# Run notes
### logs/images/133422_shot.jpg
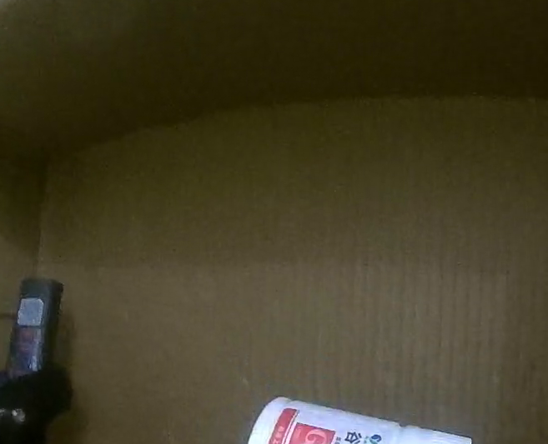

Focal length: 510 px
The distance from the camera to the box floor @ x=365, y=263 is 16.6 cm.
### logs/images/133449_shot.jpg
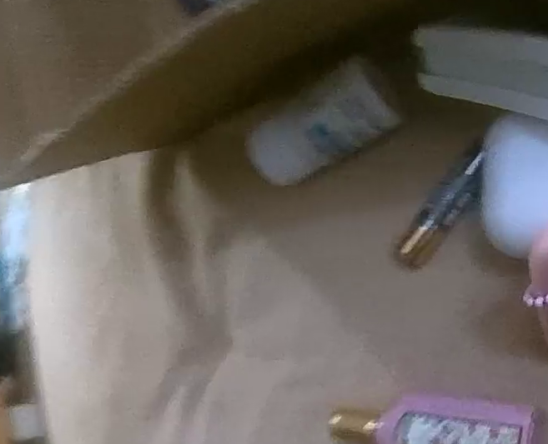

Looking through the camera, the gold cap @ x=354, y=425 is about 14.9 cm away.
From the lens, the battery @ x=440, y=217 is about 14.4 cm away.
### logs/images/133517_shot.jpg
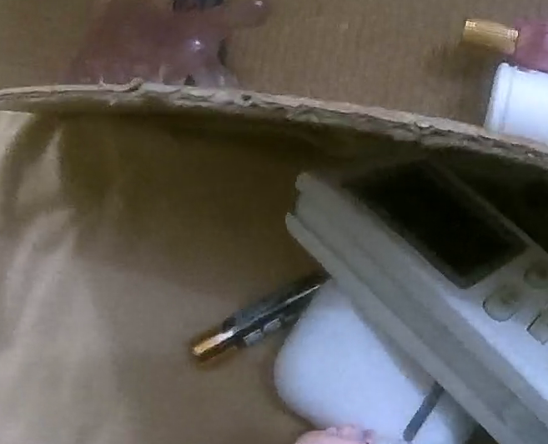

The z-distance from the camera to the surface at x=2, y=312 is 17.4 cm.
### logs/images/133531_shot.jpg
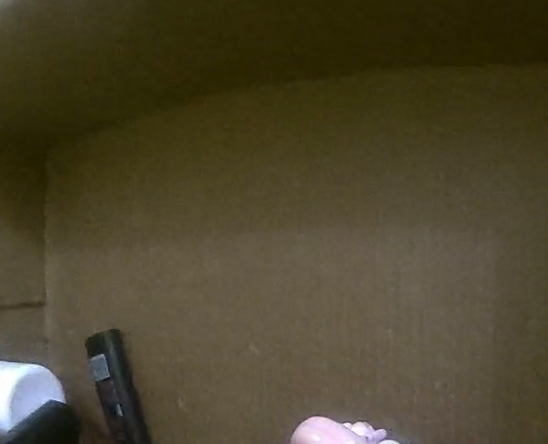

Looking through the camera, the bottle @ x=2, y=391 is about 14.0 cm away.
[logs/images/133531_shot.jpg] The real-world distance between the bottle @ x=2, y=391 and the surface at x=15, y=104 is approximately 11.0 cm.
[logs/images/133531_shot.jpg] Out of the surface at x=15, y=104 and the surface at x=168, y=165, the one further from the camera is the surface at x=168, y=165.
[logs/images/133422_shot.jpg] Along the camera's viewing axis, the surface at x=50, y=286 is 19.5 cm out.
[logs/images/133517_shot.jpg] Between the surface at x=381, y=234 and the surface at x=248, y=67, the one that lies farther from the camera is the surface at x=248, y=67.
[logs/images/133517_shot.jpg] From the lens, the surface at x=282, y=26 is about 16.7 cm away.
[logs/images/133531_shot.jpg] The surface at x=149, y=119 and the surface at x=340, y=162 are 9.3 cm apart.
